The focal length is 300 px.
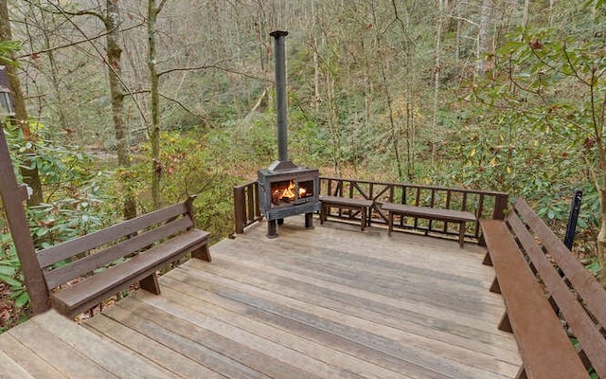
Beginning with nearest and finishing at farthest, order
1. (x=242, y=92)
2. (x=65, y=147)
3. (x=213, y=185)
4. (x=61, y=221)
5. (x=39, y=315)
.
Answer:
(x=39, y=315)
(x=61, y=221)
(x=65, y=147)
(x=213, y=185)
(x=242, y=92)

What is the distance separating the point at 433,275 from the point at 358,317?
113 cm

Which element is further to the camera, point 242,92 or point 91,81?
point 242,92

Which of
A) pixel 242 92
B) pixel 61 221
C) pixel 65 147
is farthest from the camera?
pixel 242 92

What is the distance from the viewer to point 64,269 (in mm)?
2234

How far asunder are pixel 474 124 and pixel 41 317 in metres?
6.24

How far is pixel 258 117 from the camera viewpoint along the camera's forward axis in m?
9.23

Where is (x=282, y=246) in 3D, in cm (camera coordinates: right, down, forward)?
(-26, 73, 389)

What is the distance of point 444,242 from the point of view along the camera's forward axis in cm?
400

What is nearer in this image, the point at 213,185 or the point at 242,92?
the point at 213,185

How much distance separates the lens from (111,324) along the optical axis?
242 centimetres

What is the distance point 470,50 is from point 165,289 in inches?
348

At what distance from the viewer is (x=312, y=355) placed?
2.13m

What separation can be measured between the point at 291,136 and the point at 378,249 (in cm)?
580

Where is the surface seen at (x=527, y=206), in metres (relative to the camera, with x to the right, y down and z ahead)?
(2.26, 0.17, 3.06)

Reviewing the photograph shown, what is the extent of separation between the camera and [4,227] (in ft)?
11.1

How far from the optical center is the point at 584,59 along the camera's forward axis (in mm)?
1850

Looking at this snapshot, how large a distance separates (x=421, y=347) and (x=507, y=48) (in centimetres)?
209

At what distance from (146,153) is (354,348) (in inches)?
183

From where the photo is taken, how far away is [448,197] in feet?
13.3

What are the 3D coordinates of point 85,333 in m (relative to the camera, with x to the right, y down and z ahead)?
(-1.33, 0.88, 1.87)

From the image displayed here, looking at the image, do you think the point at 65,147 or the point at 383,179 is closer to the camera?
the point at 65,147

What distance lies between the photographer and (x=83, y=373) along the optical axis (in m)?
1.57
